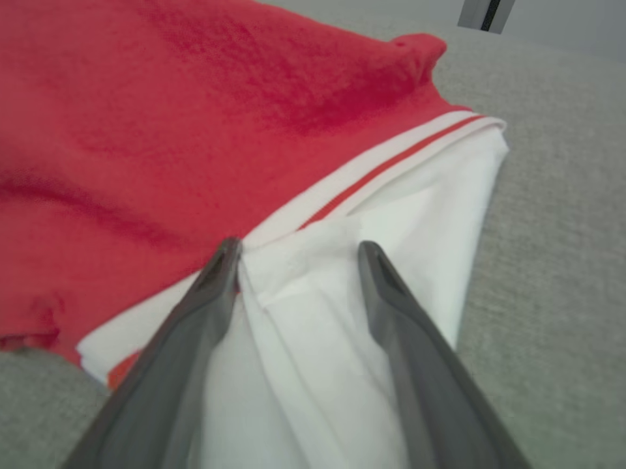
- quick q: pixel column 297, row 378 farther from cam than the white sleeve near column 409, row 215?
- No.
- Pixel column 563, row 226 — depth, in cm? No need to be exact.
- ~11 cm.
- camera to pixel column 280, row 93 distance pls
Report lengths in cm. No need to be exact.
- ~13 cm.
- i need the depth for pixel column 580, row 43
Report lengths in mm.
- ~414 mm.
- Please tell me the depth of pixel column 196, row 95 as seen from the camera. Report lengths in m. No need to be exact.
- ~0.12 m.
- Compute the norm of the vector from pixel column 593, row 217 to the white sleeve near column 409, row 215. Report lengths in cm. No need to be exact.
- ~6 cm.
